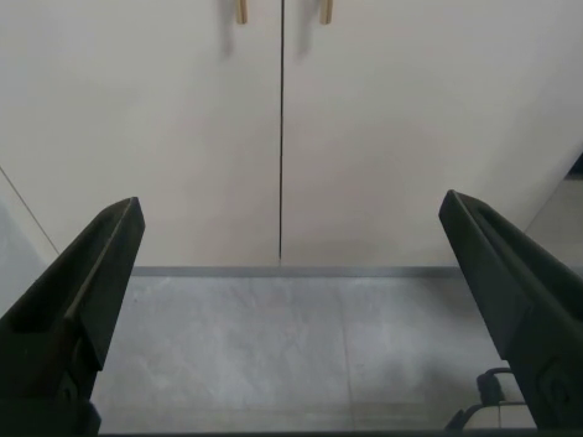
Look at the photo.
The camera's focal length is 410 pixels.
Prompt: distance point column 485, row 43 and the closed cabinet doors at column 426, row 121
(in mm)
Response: They're about 103 millimetres apart.

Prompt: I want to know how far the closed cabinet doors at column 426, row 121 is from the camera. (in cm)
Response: Approximately 50.7 centimetres.

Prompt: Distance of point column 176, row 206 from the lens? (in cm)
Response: Estimated at 58.3 centimetres.

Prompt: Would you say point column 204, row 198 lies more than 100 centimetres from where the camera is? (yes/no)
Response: no

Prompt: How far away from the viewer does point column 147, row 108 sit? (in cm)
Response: Estimated at 46.0 centimetres.

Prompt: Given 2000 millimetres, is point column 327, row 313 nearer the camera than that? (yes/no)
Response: yes

